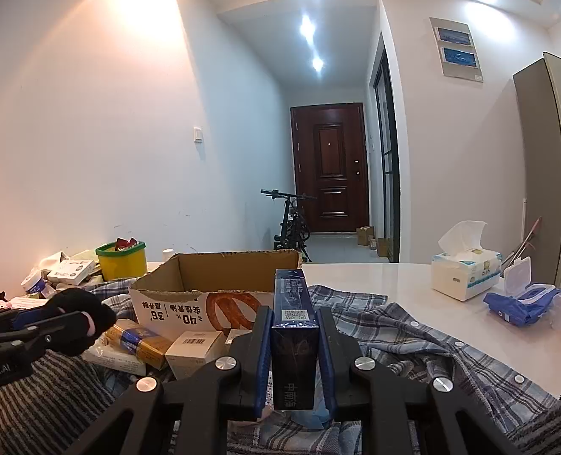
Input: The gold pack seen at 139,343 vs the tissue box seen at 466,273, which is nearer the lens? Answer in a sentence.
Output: Of the gold pack seen at 139,343 and the tissue box seen at 466,273, the camera is closer to the gold pack.
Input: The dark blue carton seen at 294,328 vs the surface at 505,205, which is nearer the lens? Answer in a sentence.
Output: Of the dark blue carton seen at 294,328 and the surface at 505,205, the camera is closer to the dark blue carton seen at 294,328.
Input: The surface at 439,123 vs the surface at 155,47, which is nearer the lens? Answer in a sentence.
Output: Of the surface at 439,123 and the surface at 155,47, the camera is closer to the surface at 155,47.
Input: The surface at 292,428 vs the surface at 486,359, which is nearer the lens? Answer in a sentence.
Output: Of the surface at 292,428 and the surface at 486,359, the camera is closer to the surface at 292,428.
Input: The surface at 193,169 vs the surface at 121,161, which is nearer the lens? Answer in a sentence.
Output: Of the surface at 193,169 and the surface at 121,161, the camera is closer to the surface at 121,161.
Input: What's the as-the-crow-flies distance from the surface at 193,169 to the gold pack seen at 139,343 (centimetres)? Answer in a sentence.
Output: Going straight from the surface at 193,169 to the gold pack seen at 139,343 covers 134.8 centimetres.
